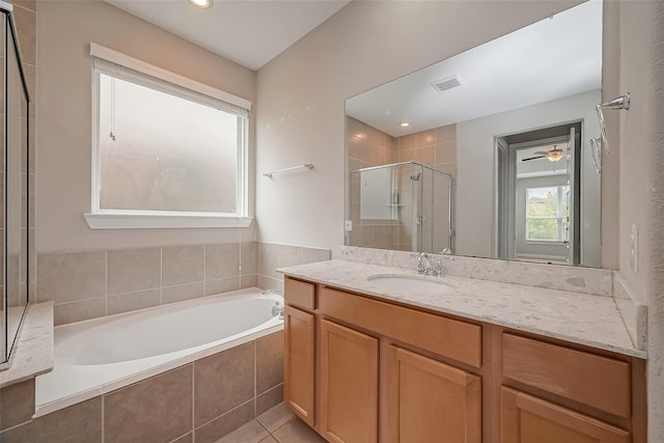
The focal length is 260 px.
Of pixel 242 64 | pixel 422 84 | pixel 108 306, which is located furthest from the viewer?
pixel 242 64

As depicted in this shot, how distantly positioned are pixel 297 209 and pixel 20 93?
1.72 meters

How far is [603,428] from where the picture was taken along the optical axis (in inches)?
24.6

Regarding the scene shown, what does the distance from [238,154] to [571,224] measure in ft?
8.55

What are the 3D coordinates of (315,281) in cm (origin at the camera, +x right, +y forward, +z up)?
(-8, 132, -30)

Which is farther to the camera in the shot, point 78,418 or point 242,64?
point 242,64

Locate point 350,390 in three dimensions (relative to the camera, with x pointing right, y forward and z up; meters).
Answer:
(0.08, 1.18, -0.76)

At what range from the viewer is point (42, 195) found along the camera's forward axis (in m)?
1.62

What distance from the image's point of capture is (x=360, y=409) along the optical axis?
113 cm

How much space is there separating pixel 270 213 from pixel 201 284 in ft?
2.86

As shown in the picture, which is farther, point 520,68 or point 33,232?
point 33,232

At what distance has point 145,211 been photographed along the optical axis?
209 cm

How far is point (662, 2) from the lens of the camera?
0.46 meters

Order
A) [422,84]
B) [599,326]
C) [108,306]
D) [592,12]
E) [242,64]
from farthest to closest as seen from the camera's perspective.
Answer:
[242,64] → [108,306] → [422,84] → [592,12] → [599,326]

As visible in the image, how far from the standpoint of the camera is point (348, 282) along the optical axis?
1.22m

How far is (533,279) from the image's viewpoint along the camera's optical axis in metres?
1.14

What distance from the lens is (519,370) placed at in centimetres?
74

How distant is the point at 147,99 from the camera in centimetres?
211

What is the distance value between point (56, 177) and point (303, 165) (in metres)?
1.61

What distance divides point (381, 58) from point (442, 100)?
0.52 m

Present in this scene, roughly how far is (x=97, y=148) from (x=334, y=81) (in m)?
1.76

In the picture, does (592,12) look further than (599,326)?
Yes

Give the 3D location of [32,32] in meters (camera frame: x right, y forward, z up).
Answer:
(-1.82, 1.59, 1.15)
